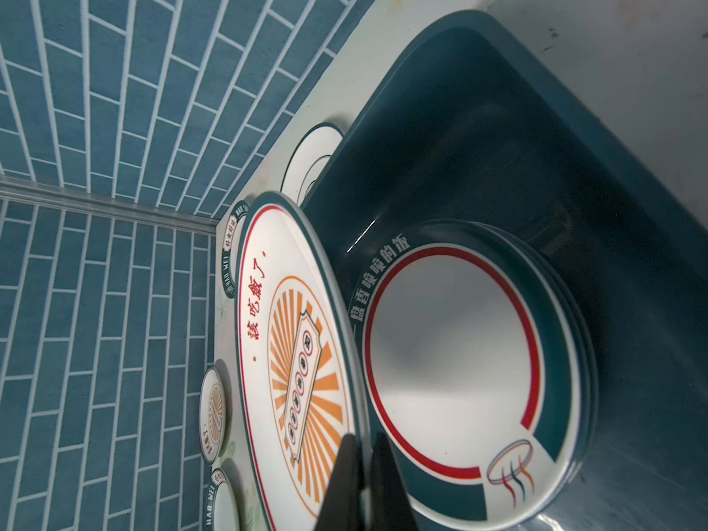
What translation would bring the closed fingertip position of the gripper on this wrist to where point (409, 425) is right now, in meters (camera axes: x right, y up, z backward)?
(0.038, -0.053, -0.116)

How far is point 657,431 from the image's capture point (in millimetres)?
133

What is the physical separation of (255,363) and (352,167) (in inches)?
6.46

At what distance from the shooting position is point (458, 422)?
6.97 inches

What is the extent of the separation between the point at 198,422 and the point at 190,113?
2.034 feet

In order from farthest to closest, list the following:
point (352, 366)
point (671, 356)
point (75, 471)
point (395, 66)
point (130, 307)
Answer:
point (130, 307) > point (75, 471) > point (395, 66) > point (671, 356) > point (352, 366)

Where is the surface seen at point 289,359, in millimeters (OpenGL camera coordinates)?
(-37, -51, -171)

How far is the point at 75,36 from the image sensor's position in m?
0.39

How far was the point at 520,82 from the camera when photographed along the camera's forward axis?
0.14 m

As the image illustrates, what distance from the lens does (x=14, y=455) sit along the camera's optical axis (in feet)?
1.72

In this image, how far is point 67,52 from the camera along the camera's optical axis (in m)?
0.41

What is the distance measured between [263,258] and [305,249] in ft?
0.28

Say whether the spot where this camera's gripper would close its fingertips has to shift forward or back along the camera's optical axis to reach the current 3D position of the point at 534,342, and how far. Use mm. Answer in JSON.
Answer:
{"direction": "forward", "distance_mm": 57}

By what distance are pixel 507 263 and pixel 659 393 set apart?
0.287 feet

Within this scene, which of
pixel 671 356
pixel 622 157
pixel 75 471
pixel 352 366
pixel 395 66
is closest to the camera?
pixel 352 366

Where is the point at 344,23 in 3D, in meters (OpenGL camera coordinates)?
(-0.011, 0.298, -0.406)

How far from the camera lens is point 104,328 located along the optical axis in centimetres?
65.1

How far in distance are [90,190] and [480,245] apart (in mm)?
832

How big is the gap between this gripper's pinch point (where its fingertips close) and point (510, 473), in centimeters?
10.8

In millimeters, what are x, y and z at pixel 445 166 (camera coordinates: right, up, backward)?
(75, 74, -242)

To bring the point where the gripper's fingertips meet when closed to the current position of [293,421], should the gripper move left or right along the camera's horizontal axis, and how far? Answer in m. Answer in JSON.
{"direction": "left", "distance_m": 0.036}

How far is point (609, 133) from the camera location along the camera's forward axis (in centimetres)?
10.7

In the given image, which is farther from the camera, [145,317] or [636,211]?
[145,317]

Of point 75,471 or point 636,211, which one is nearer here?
point 636,211

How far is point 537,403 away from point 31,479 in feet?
2.67

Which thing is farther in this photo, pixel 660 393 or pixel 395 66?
pixel 395 66

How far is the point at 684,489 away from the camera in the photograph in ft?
0.41
